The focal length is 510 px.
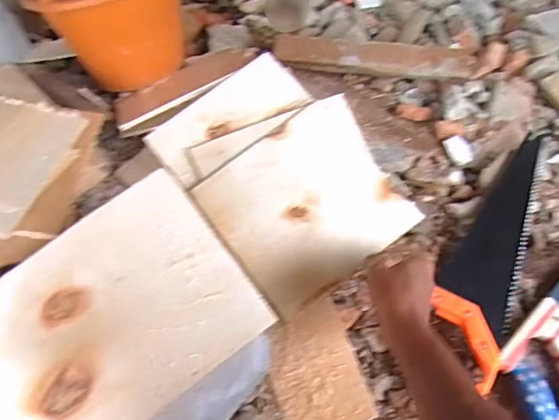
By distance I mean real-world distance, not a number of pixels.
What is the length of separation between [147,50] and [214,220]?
330mm

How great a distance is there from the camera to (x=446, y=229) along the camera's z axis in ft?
2.43

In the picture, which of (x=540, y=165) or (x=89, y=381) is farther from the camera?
(x=540, y=165)

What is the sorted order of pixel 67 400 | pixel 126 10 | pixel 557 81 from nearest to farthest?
pixel 67 400
pixel 126 10
pixel 557 81

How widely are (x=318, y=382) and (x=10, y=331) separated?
345 millimetres

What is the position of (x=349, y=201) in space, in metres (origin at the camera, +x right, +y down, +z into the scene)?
(0.092, -0.011, 0.678)

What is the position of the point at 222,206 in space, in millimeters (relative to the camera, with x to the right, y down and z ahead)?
(-75, -4, 684)

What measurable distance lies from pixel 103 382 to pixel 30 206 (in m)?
0.25

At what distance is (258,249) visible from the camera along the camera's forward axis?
0.66 m

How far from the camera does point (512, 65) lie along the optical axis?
3.072 ft

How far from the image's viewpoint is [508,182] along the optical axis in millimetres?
739

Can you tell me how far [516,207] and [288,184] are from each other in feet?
1.06

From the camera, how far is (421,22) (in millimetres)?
970

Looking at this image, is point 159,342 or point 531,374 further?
point 531,374

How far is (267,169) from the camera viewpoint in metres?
0.70

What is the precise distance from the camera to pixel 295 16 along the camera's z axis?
1.02 metres

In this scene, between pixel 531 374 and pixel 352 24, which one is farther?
pixel 352 24

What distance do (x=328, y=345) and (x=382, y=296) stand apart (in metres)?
0.15

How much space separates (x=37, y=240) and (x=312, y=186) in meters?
0.35

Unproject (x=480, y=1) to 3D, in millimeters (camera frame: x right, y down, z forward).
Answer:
(399, -412, 1021)

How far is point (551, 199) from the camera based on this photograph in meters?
0.79

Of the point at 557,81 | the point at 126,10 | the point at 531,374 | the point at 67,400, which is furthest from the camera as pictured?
the point at 557,81

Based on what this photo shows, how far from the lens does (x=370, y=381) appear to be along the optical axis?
2.030 ft
